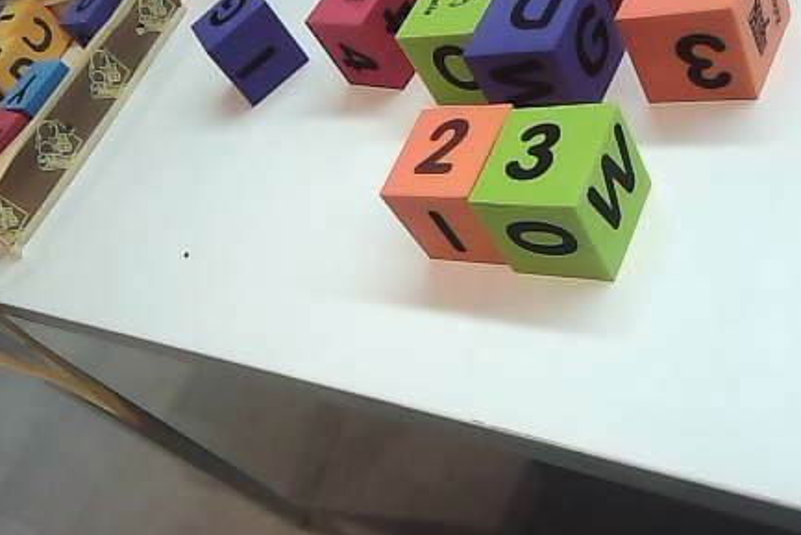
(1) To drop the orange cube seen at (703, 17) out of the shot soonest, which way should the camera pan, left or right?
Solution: left
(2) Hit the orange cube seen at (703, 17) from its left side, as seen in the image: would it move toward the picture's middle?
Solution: no
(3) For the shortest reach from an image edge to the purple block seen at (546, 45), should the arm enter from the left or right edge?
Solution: right
